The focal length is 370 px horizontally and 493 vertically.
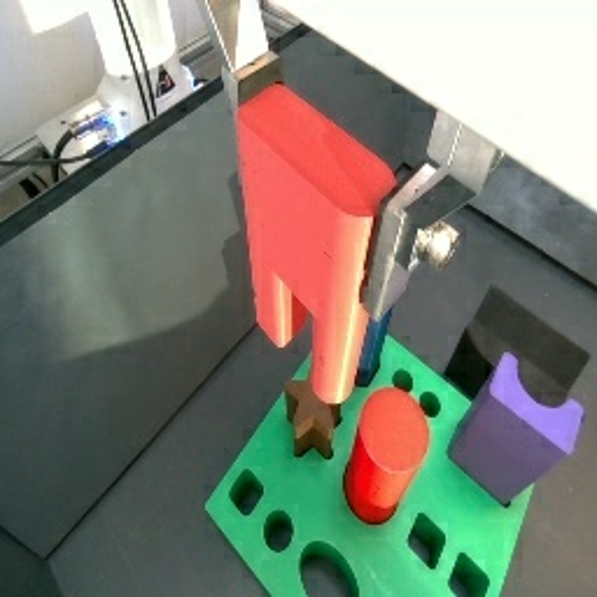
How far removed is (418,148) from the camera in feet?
2.01

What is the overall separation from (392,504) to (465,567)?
93mm

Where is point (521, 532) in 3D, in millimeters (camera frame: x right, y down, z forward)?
(230, 174, 362)

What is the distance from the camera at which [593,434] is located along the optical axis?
0.41 m

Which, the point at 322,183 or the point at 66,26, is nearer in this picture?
the point at 322,183

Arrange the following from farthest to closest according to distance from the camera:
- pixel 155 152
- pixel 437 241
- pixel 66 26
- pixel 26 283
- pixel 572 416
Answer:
pixel 66 26 > pixel 155 152 > pixel 26 283 > pixel 572 416 > pixel 437 241

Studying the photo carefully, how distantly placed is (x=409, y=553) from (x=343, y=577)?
0.07 m

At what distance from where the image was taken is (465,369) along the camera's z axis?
1.372 ft

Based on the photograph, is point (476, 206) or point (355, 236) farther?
point (476, 206)

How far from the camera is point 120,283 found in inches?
15.43

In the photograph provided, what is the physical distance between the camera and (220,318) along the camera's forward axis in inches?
17.87

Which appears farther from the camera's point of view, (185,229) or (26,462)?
(185,229)

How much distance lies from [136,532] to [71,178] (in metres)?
0.30

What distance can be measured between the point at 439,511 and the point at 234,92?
0.32m

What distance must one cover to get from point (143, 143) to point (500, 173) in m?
0.51

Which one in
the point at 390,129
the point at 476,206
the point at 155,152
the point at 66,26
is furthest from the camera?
the point at 66,26

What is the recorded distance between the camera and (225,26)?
128mm

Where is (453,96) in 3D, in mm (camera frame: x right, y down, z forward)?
(32, -30, 71)

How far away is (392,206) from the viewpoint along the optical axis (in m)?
0.10

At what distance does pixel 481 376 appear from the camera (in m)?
0.40

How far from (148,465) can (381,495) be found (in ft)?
0.86

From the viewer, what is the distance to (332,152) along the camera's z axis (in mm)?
127

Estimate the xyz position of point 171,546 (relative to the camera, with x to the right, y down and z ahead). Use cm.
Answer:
(-12.1, 18.6, 36.6)
